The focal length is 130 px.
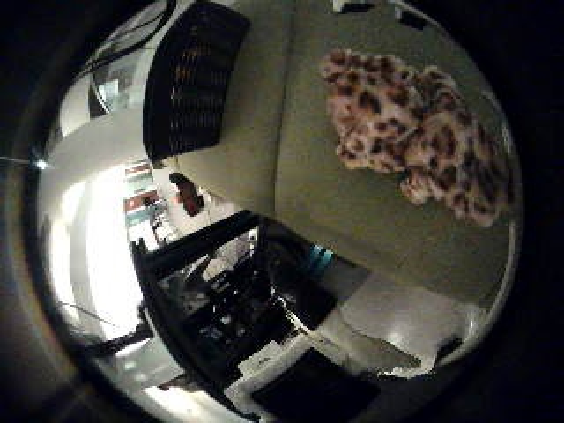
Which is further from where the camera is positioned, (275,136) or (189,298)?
(189,298)

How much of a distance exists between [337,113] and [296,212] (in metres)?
0.158

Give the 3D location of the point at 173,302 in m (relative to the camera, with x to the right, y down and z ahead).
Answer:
(-0.258, 0.228, 0.218)

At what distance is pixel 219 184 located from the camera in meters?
0.324

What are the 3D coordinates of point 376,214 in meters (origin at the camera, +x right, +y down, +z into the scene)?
(0.116, 0.007, 0.138)

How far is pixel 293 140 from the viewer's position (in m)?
0.170

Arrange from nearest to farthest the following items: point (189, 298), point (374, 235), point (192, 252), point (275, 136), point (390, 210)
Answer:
point (390, 210) → point (374, 235) → point (275, 136) → point (192, 252) → point (189, 298)

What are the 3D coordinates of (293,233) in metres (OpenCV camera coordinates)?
(0.039, 0.074, 0.386)

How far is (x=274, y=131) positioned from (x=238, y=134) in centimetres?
8.2

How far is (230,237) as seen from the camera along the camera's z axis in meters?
0.337

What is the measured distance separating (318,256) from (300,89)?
0.300m

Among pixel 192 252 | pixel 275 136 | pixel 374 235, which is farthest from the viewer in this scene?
pixel 192 252

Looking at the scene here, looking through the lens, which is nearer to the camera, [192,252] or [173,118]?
[173,118]

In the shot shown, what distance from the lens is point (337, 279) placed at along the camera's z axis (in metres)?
0.336

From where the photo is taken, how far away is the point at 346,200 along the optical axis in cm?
15.7

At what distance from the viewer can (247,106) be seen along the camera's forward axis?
189 millimetres

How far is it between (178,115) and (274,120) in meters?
0.160

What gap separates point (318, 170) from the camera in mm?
165

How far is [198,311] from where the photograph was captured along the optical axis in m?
0.311

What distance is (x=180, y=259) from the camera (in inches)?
9.14

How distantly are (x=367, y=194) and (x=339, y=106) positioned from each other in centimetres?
10.6

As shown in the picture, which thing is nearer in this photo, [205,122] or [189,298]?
[205,122]

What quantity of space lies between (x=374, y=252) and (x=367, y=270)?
0.577 feet
